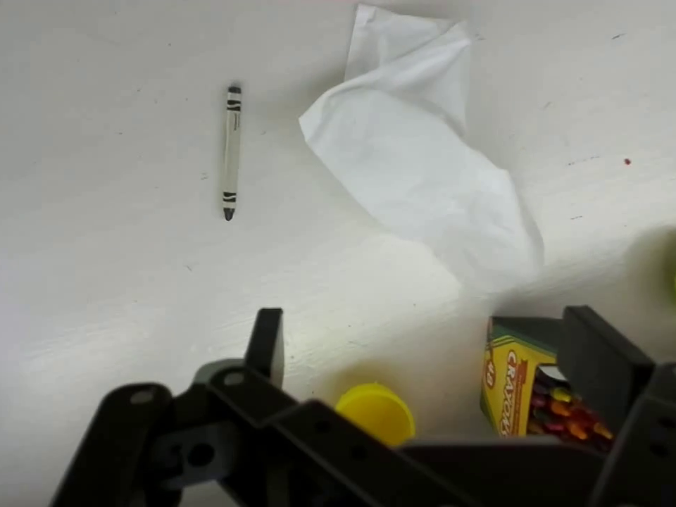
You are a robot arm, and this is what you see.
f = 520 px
[request] Need depth of the whitish crayon at x=231, y=151 from the camera. I need it in centimetres. Number only.
[reply] 35.5
[request] What's the z-distance of the spot at x=174, y=63 from the camera? I need it in centimetres. Number only.
[reply] 34.2
[request] I want to know how far the white countertop at x=83, y=296 is from the camera. I need it in centimetres. Number only.
[reply] 37.2
[request] Depth-wise, the spot at x=151, y=338 or the spot at x=361, y=470: which comes first?
[reply] spot at x=361, y=470
